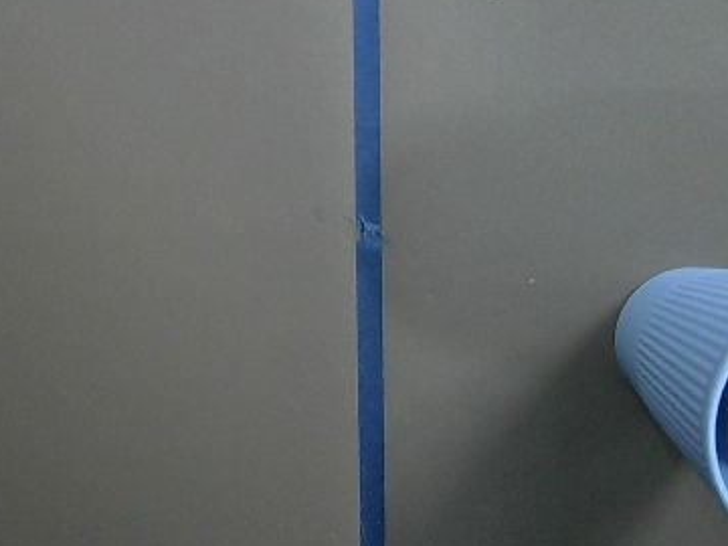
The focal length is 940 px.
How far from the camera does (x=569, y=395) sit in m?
0.377

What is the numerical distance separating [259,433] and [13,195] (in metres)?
0.131

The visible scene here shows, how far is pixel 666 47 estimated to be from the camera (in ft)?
1.183

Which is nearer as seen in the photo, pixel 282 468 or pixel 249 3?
pixel 249 3

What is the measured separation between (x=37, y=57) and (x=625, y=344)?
0.797ft

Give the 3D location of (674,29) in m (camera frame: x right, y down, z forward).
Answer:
(0.116, -0.092, 0.360)

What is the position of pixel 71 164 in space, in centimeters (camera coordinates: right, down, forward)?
(-11.0, -4.0, 34.4)

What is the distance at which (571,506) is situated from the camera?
0.384 m

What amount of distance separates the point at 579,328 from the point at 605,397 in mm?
29

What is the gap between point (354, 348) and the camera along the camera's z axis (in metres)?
0.366

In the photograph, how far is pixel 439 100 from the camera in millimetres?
355

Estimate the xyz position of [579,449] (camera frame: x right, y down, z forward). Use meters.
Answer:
(0.083, 0.068, 0.381)

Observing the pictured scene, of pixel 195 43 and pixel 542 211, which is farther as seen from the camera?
pixel 542 211

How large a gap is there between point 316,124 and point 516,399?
131 mm

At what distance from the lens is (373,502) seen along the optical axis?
1.232 feet

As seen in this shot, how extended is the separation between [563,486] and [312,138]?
167 millimetres

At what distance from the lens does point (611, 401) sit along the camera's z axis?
37.9cm

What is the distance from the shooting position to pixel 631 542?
1.275 feet

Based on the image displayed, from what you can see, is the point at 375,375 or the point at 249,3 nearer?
the point at 249,3

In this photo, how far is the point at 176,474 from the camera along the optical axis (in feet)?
1.200

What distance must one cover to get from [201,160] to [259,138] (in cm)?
2.4
